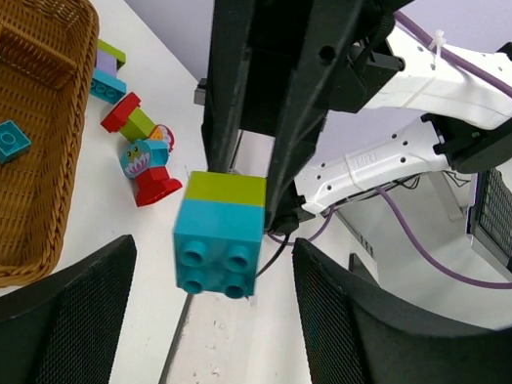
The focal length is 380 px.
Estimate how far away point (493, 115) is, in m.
0.402
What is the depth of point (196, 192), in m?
0.154
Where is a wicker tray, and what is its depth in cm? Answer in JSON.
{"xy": [15, 33], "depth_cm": 40.4}
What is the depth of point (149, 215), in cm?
53.3
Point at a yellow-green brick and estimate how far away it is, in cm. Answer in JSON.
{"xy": [205, 186], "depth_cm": 15.7}
